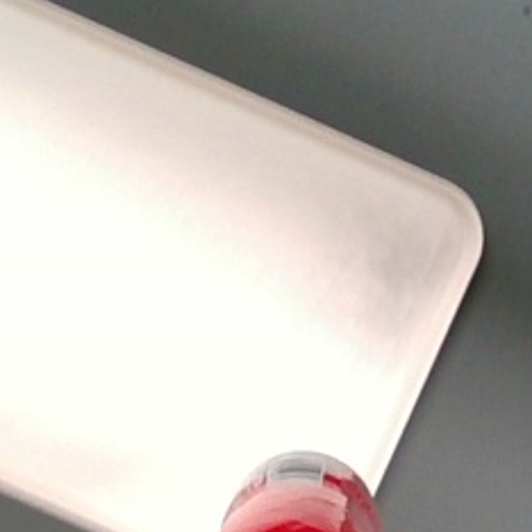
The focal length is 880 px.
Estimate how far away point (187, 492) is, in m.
0.510
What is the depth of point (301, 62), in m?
0.505
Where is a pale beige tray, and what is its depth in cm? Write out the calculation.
Pixel: (78, 271)
Endpoints: (15, 494), (202, 74)
Span in pixels = sqrt((202 - 15)**2 + (494 - 74)**2) = 460 px
Real span ~ 26.5 cm
Depth = focal length * real span / span in pixels = 880 * 26.5 / 460 = 50.7 cm
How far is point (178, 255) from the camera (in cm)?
50.5
